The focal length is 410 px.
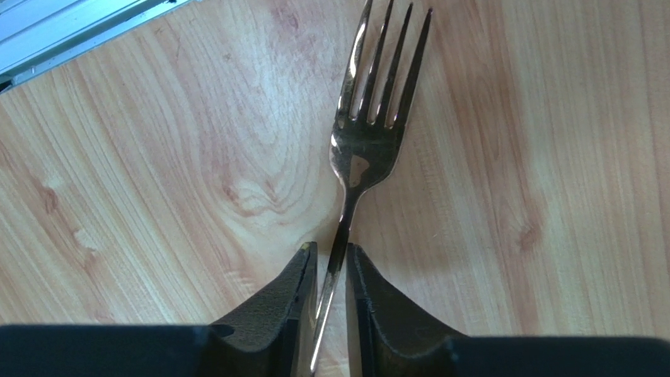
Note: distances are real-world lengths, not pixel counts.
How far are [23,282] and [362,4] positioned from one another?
7.22 inches

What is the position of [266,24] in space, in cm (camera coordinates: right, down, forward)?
(-2.2, -5.3, 13.3)

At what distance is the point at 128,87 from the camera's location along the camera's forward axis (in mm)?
145

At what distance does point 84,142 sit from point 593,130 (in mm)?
179

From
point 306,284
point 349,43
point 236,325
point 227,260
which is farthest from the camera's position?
point 227,260

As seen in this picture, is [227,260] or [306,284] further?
[227,260]

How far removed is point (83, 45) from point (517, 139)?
154 millimetres

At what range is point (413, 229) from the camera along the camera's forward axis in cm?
14.8

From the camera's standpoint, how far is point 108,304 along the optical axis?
0.17 m

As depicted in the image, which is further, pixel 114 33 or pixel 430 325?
pixel 114 33

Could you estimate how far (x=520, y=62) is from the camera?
128 mm

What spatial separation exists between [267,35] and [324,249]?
0.255 feet

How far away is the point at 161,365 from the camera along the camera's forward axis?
31 millimetres

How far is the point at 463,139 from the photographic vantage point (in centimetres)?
13.7

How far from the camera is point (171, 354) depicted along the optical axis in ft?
0.10

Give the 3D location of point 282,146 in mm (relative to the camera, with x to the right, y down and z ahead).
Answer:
(-18, -15, 145)

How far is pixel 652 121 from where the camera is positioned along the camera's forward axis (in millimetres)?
128

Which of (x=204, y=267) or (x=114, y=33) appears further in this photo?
(x=204, y=267)

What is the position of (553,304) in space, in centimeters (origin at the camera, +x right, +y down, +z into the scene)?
(8.1, 4.3, 15.0)

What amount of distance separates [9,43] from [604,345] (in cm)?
19.5

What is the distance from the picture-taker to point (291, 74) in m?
0.14

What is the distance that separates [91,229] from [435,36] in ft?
0.49

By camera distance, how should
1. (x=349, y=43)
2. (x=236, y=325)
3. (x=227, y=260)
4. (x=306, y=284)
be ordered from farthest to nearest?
(x=227, y=260) > (x=349, y=43) > (x=306, y=284) > (x=236, y=325)
